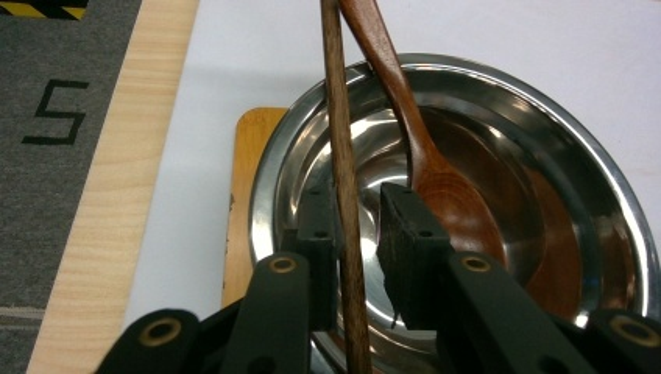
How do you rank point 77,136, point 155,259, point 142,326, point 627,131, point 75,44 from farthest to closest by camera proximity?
point 75,44
point 77,136
point 627,131
point 155,259
point 142,326

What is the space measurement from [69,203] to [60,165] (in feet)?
0.351

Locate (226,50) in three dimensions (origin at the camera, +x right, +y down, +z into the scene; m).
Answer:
(-0.058, -0.077, 0.190)

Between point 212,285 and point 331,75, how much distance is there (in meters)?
0.099

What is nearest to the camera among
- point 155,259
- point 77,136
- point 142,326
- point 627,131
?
point 142,326

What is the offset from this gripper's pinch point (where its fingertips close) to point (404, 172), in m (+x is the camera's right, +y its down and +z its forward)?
(0.025, -0.015, 0.042)

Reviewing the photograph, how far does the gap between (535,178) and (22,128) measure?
1.121 meters

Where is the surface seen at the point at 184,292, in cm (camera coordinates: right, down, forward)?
(-6.0, 4.3, 13.9)

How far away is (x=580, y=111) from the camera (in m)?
0.204

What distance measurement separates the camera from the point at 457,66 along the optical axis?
0.137 metres

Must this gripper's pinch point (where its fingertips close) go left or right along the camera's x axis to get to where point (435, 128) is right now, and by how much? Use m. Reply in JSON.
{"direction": "right", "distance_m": 0.037}

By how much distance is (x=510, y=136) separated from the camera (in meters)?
0.143

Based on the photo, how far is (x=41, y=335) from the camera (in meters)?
0.143

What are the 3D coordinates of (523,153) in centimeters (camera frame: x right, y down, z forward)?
(8.2, -1.5, 14.3)

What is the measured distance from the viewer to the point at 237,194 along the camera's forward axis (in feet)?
0.506

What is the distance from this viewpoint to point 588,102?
0.680 feet

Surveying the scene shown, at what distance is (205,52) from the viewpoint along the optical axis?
0.188 m

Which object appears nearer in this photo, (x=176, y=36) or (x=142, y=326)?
(x=142, y=326)

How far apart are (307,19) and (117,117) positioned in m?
0.125

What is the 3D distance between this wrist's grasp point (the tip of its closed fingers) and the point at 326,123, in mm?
36

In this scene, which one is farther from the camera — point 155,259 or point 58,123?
point 58,123

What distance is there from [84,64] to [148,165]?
3.349ft

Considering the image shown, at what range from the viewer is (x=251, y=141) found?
0.541ft

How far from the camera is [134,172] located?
176 millimetres

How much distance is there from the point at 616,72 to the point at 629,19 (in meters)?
0.058

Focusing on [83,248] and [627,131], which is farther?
[627,131]

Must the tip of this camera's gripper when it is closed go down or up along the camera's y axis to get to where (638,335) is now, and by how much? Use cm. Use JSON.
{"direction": "down", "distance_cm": 1.7}
